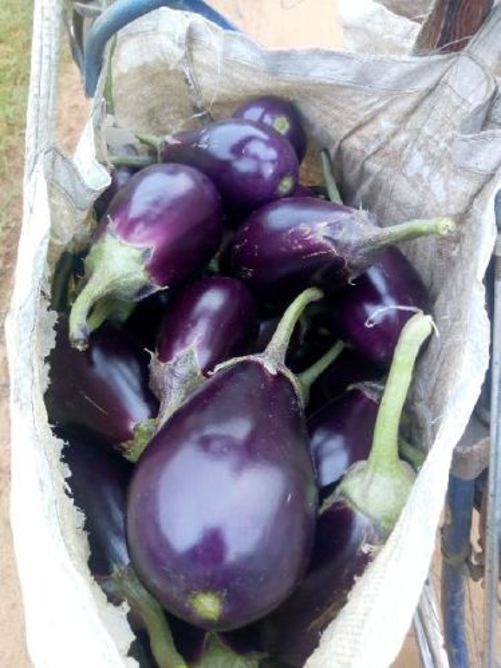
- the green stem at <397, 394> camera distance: 0.63 m.
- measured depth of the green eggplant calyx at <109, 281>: 0.68 m.
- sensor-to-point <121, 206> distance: 0.70 m.
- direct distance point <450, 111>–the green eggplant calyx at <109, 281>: 0.21 m.
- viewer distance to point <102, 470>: 0.68 m.
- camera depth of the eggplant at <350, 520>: 0.63 m.
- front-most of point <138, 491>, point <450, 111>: Point <138, 491>.
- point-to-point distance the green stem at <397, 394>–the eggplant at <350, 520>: 0.06 m.
